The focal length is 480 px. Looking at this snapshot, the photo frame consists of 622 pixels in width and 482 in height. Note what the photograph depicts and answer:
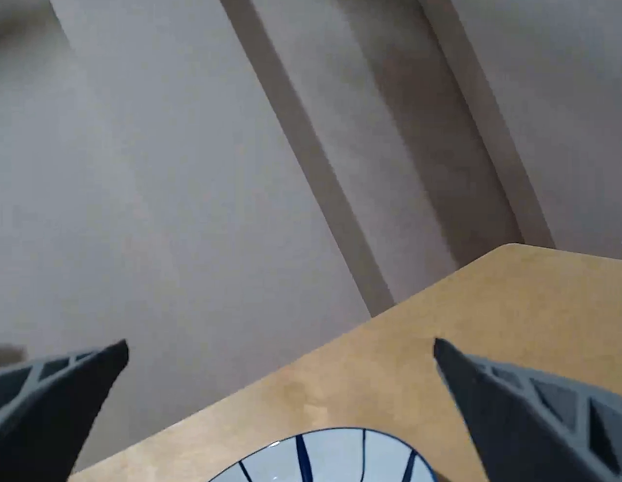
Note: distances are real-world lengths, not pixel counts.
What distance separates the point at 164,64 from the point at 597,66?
1729mm

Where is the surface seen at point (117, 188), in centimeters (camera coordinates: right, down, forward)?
(-67.6, -18.0, 161.0)

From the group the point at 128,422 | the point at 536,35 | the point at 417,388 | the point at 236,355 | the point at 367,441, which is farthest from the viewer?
the point at 536,35

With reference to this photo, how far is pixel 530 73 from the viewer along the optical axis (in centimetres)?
179.1

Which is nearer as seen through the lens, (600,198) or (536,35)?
(536,35)

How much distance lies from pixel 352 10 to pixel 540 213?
1077mm

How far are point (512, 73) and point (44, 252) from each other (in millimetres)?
1840

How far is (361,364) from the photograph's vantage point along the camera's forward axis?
1.648ft

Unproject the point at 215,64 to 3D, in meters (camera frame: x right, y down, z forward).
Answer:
(-0.304, -0.570, 1.486)

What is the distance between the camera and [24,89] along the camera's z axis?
150.4 cm

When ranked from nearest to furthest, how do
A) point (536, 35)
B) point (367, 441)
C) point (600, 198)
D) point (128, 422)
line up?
point (367, 441)
point (128, 422)
point (536, 35)
point (600, 198)

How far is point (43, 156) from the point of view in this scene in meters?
1.538

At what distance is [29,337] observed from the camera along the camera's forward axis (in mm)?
1567

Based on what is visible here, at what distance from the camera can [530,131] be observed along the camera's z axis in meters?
1.803

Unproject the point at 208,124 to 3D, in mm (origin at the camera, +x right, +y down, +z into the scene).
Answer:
(-326, -373, 1493)

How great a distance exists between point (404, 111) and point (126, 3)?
43.07 inches

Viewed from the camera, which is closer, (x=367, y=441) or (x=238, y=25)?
(x=367, y=441)

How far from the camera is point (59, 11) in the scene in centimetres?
134.9

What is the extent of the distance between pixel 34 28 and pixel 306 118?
1026 mm

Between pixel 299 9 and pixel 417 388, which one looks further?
pixel 299 9

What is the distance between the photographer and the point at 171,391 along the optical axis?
170.7 cm

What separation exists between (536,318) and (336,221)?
4.584 feet

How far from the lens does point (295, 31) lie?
1738 millimetres
